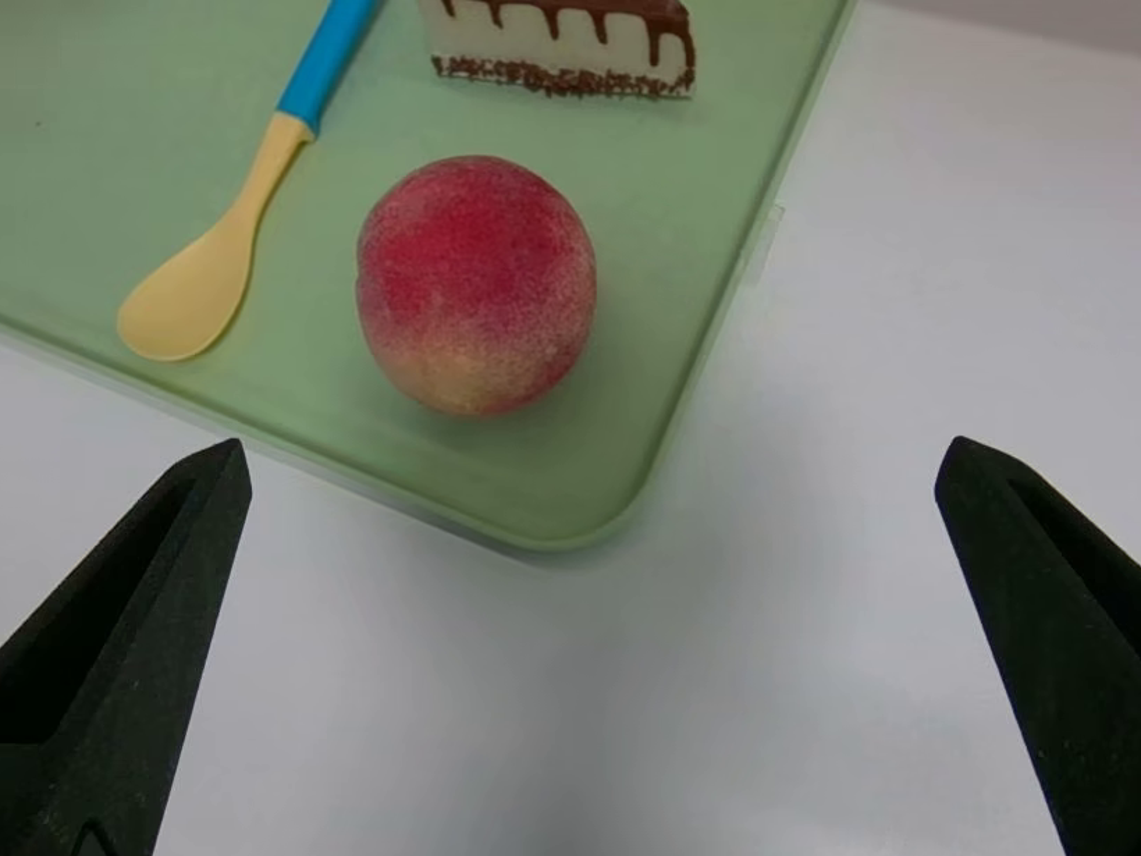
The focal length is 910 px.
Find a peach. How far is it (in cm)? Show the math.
Position in the image: (477, 266)
Edges: (476, 156), (476, 415)
Apparent size = 415 - 156 = 259 px
Actual size ~ 7.2 cm
Depth = focal length * actual size / apparent size = 910 * 7.2 / 259 = 25.3 cm
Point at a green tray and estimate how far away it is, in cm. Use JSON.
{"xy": [32, 144], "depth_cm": 36.4}
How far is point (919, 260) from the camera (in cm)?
28.9
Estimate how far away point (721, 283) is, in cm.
29.7
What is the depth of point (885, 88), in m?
0.305
